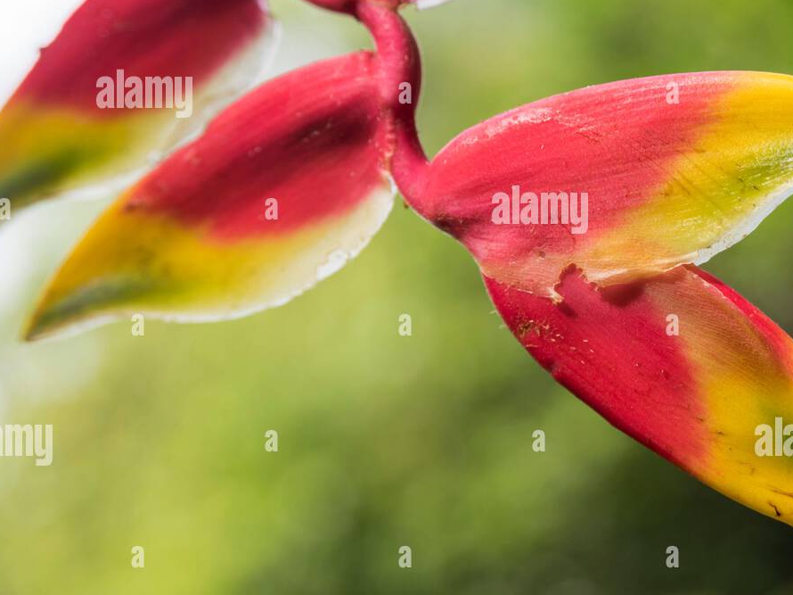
Relative to the camera, the heliconia flower at pixel <496, 186> sits at a depth of 20.4 cm.
Relative to the camera, the red stem sits at a depth of 21.8 cm.
The depth of the surface at <638, 205> is 20.1 cm.
distance from the red stem at pixel <399, 95> to the surface at <638, 205> is roughly 4.0 cm
The surface at <73, 148> sits 21.5 cm from the camera.
The estimated depth of the surface at <509, 275> from the camera is 20.5 cm.
The heliconia flower at pixel <496, 186> and the surface at <73, 148> sit about 6.0 cm from each other.
Taking depth into account, the surface at <686, 246> and the surface at <509, 275> are 2.4 cm apart.
